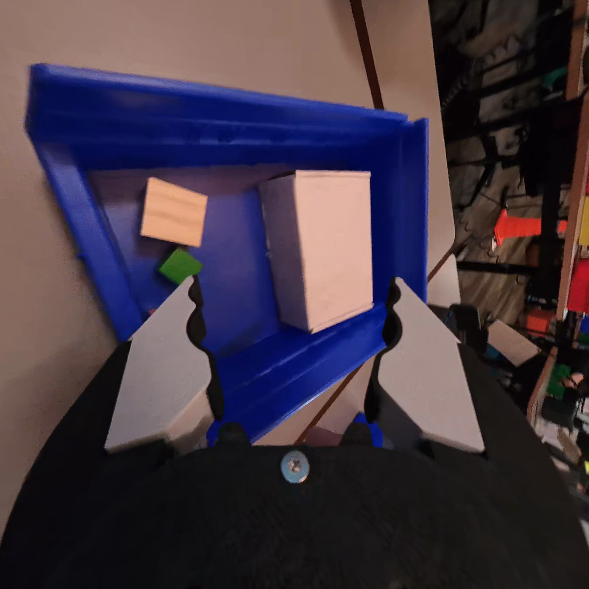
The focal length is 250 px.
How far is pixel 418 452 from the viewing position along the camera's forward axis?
0.06 m

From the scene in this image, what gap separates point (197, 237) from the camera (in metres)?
0.19

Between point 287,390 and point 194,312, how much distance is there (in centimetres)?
13.9

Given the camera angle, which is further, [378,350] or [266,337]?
[266,337]

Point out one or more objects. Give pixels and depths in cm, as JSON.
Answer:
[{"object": "boxed blue bin", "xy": [223, 133], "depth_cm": 16.5}]

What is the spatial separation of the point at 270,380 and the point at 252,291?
9.4 centimetres

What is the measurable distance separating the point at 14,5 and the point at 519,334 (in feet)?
11.48

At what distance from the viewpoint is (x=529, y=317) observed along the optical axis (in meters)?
4.16

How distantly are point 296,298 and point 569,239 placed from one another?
1.74 m

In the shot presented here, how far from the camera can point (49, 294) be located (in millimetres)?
175

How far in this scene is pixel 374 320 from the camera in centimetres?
29.9

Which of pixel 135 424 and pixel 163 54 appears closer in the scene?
pixel 135 424

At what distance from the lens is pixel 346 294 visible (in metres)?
0.28

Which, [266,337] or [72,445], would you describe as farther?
[266,337]

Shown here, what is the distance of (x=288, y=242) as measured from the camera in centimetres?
24.0

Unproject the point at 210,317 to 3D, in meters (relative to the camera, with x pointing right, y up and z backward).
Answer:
(-0.083, -0.023, -0.244)

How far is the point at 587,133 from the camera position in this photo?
1.01 m

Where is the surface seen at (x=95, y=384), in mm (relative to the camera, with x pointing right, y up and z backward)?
(-56, -25, -70)
